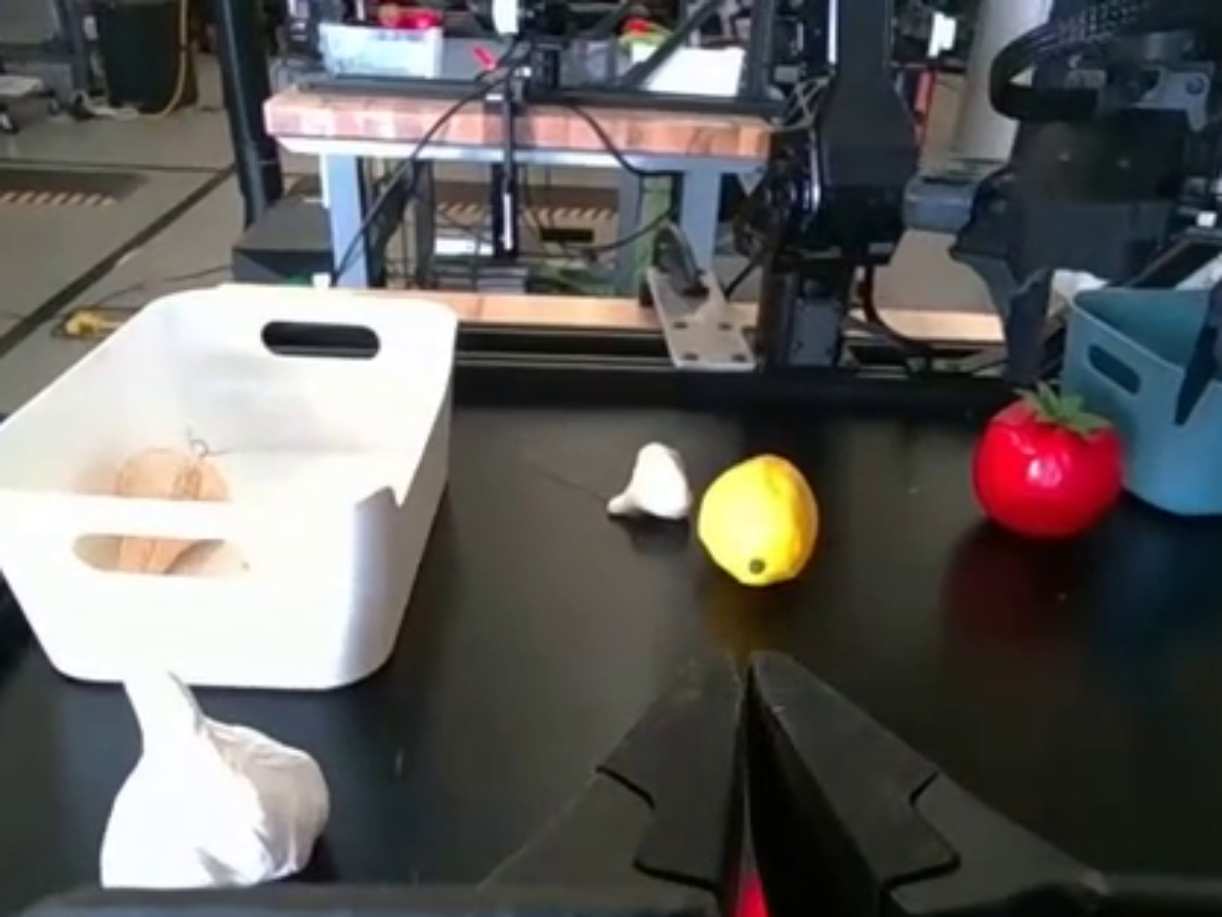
Q1. Which of the lemon at [757, 522] or the red tomato at [1050, 455] would a right-to-left scan of the image pass over second? Format: JSON
A1. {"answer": "the lemon"}

Q2. Someone told to hand over the left one of the red tomato at [1050, 455] and the lemon at [757, 522], as seen in this photo, gives the red tomato at [1050, 455]. Was that wrong? Format: JSON
A2. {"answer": "yes"}

Q3. If the goal is to get the white basket at [320, 429] nearer the photo's vertical midline, should I tap its right or left side? Format: JSON
A3. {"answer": "left"}

